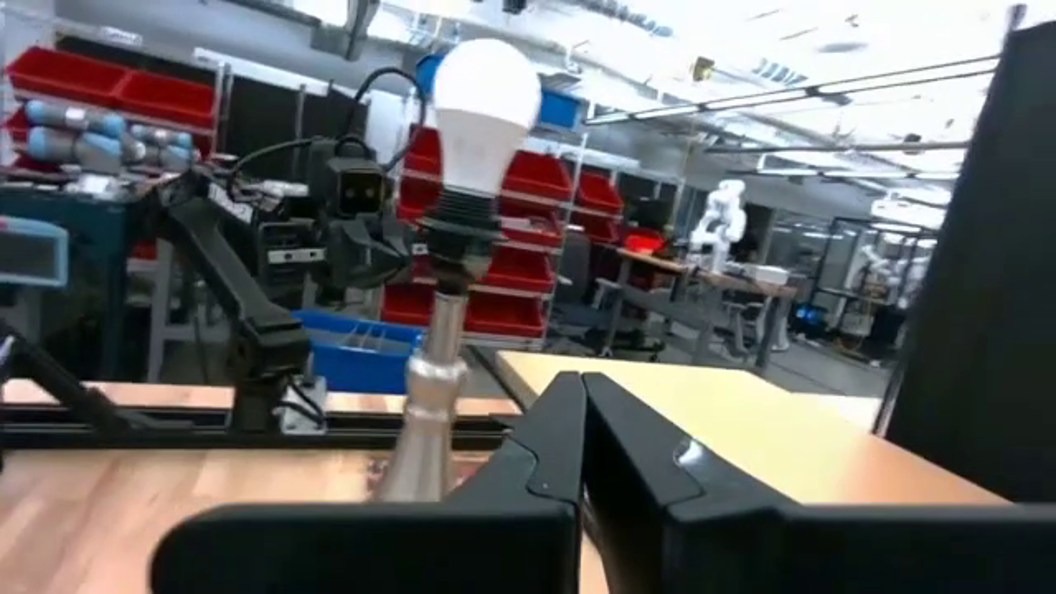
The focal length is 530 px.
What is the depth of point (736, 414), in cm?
106.7
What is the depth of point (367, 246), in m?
0.46
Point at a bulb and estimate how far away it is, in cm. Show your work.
Pixel: (485, 88)
Edge pixels: (487, 40), (487, 195)
Span in the image = 195 - 40 = 155 px
Actual span ≈ 8.1 cm
Depth = focal length × actual span / span in the image = 530 × 8.1 / 155 = 27.7 cm
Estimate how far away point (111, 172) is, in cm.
205.5
